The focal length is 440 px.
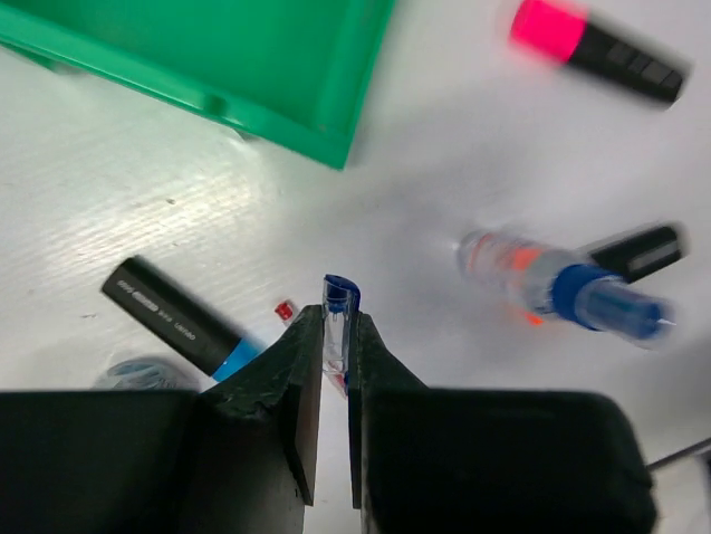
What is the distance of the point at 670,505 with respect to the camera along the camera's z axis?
30.7 cm

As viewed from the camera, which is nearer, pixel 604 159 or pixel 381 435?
pixel 381 435

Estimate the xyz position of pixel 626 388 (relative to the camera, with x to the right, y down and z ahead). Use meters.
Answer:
(0.181, 0.081, 0.289)

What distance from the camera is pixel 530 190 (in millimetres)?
256

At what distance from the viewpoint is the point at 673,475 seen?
0.304m

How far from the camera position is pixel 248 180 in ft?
0.765

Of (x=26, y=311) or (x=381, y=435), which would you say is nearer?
(x=381, y=435)

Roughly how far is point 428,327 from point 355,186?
0.094 m

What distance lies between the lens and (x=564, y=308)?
0.159 m

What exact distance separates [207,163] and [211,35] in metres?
0.062

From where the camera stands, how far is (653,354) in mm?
287

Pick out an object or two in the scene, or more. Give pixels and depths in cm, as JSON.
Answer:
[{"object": "counter", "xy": [132, 211], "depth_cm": 22.8}, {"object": "small blue cap", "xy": [338, 306], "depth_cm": 13.8}, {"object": "bottle", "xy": [560, 285], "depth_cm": 16.2}, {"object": "pink marker", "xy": [597, 49], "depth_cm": 23.0}, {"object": "green tray", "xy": [277, 65], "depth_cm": 22.2}]

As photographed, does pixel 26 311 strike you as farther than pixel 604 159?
No

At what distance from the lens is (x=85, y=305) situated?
0.233 m

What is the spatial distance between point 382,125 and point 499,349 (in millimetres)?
151

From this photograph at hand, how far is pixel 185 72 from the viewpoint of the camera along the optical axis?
217mm

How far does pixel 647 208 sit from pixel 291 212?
21.7cm

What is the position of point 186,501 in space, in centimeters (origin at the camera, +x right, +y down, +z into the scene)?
(-1.3, 1.8, 3.3)
